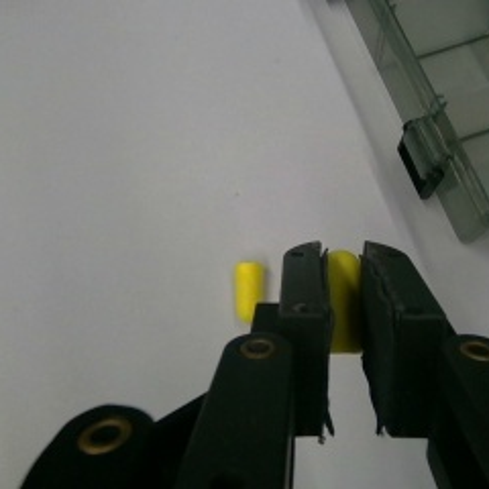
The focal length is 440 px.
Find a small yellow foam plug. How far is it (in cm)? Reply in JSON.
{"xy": [247, 269], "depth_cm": 18.2}
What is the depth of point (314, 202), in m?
0.201
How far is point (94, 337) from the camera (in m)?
0.189
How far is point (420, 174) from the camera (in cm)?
17.9
